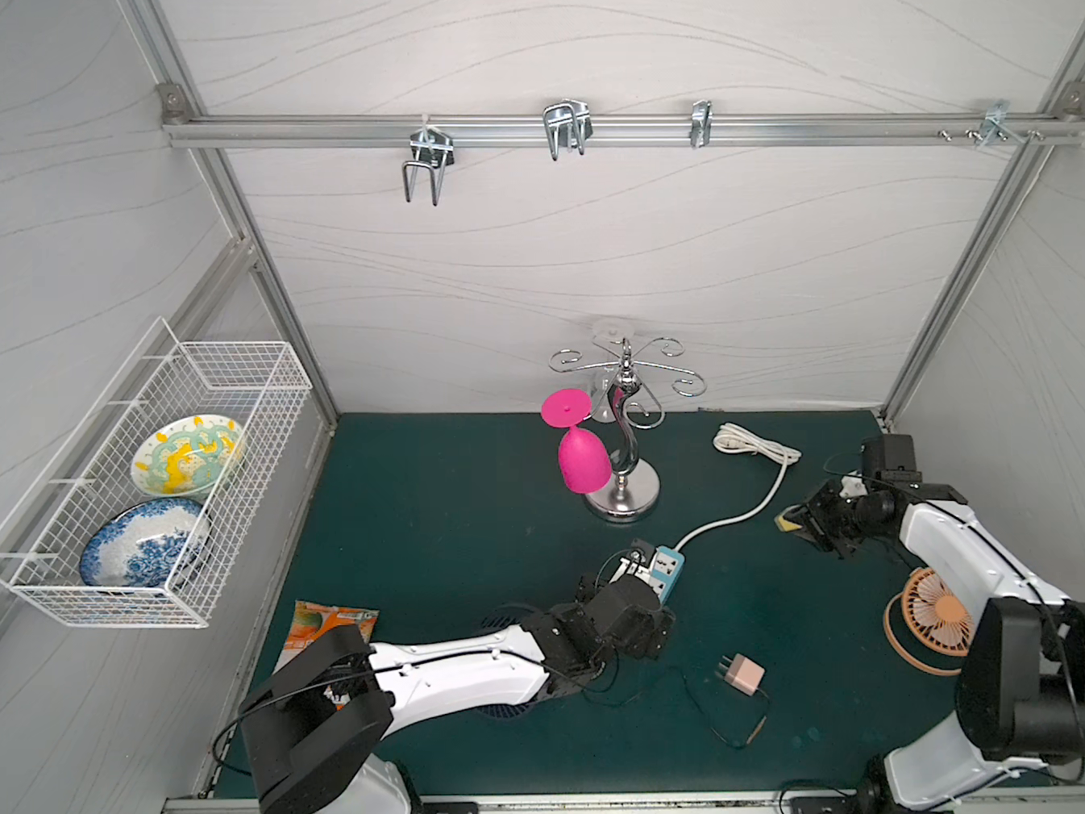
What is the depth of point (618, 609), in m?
0.623
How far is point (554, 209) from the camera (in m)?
0.944
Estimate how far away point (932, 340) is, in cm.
110.8
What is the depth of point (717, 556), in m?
1.023
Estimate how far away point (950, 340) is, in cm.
109.5
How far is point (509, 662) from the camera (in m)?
0.558
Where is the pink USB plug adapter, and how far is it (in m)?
(741, 670), 0.865 m
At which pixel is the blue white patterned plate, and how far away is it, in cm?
(140, 546), 63.7 cm
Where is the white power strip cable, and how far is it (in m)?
(729, 438), 1.159 m
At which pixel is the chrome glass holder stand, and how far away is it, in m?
(625, 400), 0.935 m
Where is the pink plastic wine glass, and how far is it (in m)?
(584, 462), 0.933 m
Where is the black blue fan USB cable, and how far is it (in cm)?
(682, 671), 88.5 cm
